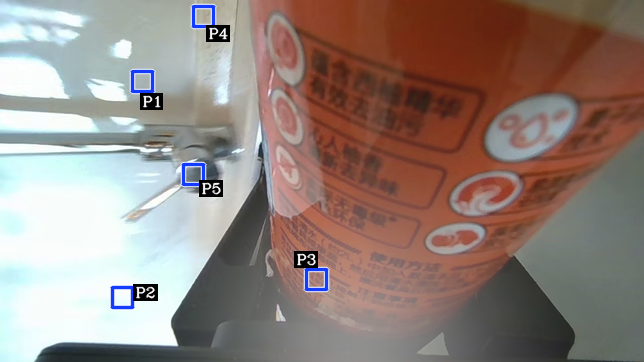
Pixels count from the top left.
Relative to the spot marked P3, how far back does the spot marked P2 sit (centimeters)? 49.4cm.
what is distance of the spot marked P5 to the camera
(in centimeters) 34.8cm.
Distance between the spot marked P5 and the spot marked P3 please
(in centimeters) 31.6cm.
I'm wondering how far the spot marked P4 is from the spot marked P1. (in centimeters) 11.0cm.
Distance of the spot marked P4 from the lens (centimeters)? 40.0cm.
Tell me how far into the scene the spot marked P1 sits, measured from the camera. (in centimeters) 40.0cm.
